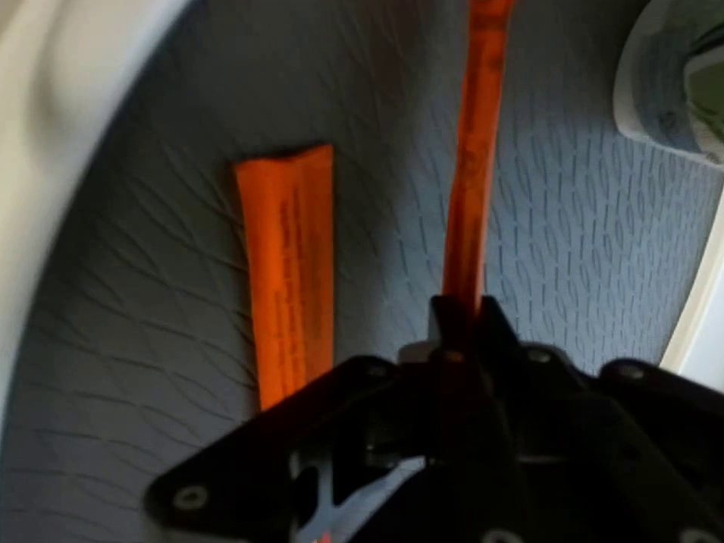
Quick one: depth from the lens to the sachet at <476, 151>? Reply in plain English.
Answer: Relative to the camera, the sachet at <476, 151> sits at a depth of 143 mm.
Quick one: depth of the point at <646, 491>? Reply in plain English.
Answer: Relative to the camera, the point at <646, 491> sits at a depth of 77 mm.
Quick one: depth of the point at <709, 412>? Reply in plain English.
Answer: Relative to the camera, the point at <709, 412> sits at a depth of 106 mm.
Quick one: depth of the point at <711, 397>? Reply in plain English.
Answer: Relative to the camera, the point at <711, 397> sits at a depth of 112 mm.
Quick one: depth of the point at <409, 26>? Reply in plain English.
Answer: Relative to the camera, the point at <409, 26> sits at a depth of 157 mm.
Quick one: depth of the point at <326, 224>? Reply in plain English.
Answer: Relative to the camera, the point at <326, 224> sits at a depth of 158 mm.
